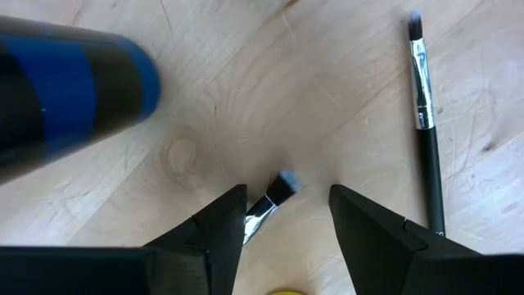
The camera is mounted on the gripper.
Question: If the blue paint bottle at pixel (70, 86) were nudged slightly to the right from the camera's view, would the blue paint bottle at pixel (70, 86) and the thin dark brush at pixel (277, 190) end up closer together or further apart?
Answer: Closer together

Question: Sweeping across the image from its left edge, which of the thin dark brush at pixel (277, 190) or the blue paint bottle at pixel (70, 86) would the gripper draw level with first?
Answer: The blue paint bottle

Question: Starting a slow downward pan at the top of the picture, which would a viewer see before the other: the thin dark brush at pixel (277, 190) or the blue paint bottle at pixel (70, 86)?
Answer: The blue paint bottle

